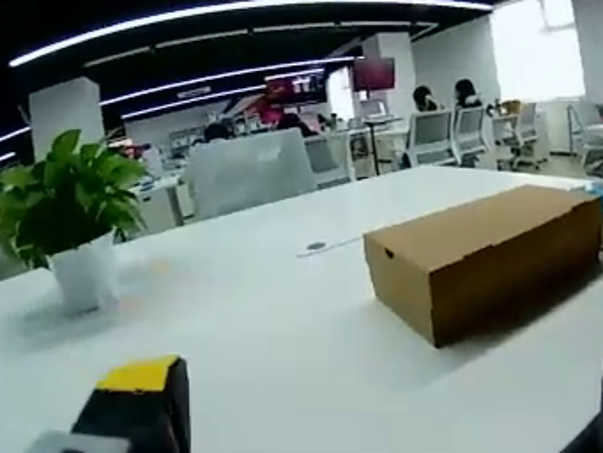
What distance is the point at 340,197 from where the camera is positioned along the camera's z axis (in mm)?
1116

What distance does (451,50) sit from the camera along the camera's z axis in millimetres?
4912

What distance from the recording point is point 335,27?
4999mm

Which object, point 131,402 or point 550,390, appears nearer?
point 131,402

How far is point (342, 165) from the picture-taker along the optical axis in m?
2.97

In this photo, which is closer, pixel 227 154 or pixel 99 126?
pixel 227 154

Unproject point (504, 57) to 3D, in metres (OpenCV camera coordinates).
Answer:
(2.976, -2.572, 4.616)

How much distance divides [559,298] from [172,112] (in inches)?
226.39

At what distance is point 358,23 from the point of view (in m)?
4.74

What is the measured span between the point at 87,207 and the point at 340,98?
4.85 meters

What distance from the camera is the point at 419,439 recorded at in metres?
0.23

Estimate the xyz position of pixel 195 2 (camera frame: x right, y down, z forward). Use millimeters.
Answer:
(-1299, -2366, 3470)

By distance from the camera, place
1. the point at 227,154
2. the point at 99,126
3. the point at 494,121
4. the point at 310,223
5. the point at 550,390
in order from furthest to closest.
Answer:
the point at 99,126 > the point at 494,121 > the point at 227,154 > the point at 310,223 > the point at 550,390

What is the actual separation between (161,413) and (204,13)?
14.856 ft

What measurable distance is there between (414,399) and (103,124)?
624.7 centimetres

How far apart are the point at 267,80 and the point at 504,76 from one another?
11.930 feet

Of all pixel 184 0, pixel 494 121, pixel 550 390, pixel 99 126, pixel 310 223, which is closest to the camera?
pixel 550 390

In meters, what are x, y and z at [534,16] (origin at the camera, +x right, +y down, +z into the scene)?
(3.132, -2.969, 3.875)

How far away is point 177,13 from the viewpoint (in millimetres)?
3471

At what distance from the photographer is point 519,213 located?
15.34 inches

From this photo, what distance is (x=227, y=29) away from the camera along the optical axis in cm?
478.1

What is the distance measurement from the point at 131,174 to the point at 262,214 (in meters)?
0.43

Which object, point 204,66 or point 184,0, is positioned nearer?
point 184,0
